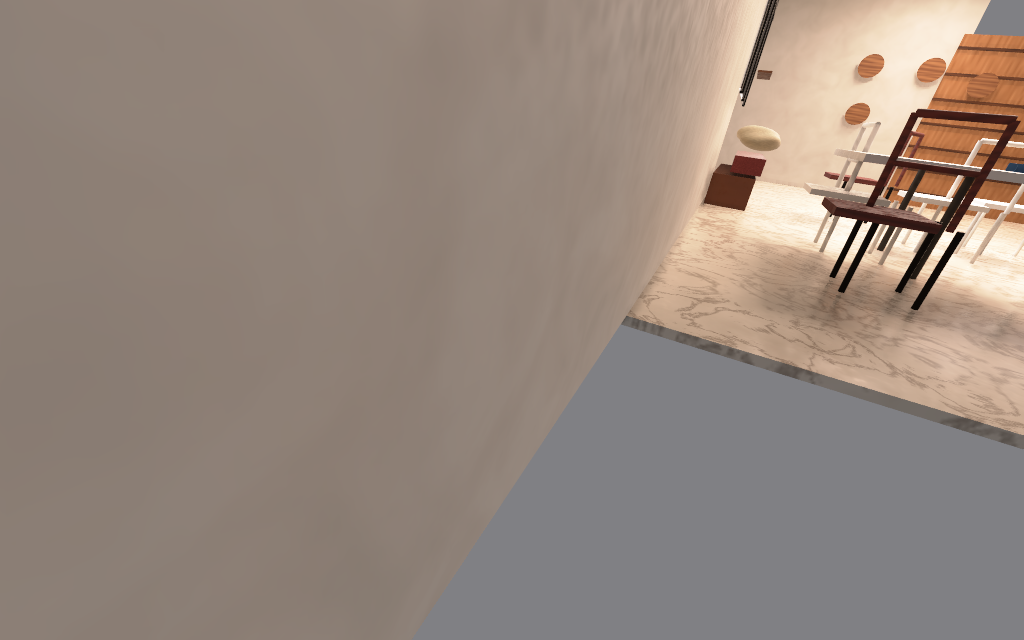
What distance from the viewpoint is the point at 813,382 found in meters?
1.65

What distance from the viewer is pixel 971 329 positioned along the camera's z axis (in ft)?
7.37

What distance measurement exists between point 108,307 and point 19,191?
5.5cm

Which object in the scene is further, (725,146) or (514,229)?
(725,146)

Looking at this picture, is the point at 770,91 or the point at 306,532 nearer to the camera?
the point at 306,532

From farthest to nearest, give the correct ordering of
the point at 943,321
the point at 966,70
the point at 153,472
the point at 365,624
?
the point at 966,70 → the point at 943,321 → the point at 365,624 → the point at 153,472

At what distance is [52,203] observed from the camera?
0.546 ft

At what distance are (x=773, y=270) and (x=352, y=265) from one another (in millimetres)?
3129

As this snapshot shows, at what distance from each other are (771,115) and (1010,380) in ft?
25.40

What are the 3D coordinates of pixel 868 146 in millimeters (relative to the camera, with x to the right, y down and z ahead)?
(2559, -1245, 3019)

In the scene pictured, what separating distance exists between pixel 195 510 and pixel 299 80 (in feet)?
0.88

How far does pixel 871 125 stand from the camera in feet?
10.02

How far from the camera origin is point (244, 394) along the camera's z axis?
26.9 cm

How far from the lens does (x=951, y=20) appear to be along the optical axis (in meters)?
6.39

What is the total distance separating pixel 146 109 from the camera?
0.18 m

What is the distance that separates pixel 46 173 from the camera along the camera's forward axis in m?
0.16

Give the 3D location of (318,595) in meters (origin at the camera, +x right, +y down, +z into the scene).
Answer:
(-0.189, 0.269, 0.410)

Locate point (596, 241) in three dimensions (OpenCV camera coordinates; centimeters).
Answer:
(19.7, -18.3, 97.9)

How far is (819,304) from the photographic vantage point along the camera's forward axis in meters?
2.32

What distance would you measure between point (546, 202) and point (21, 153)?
0.54 m

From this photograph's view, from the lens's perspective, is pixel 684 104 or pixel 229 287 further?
pixel 684 104

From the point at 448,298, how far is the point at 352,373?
0.14 metres

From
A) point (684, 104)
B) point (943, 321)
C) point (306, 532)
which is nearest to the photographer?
point (306, 532)
